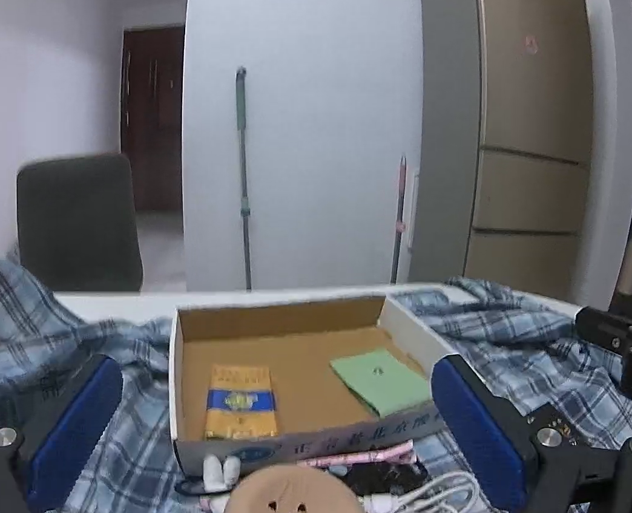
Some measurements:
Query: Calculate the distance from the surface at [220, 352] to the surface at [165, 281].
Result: 2.26 metres
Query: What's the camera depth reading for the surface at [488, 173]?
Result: 1.01 metres
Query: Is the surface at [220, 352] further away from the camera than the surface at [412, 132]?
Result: no
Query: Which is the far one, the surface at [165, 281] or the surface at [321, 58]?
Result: the surface at [165, 281]
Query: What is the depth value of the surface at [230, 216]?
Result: 1.43 metres
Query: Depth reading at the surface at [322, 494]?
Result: 0.18 metres
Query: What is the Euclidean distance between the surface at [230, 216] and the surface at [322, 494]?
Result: 1.33 metres
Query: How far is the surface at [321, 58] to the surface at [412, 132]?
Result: 0.47 metres
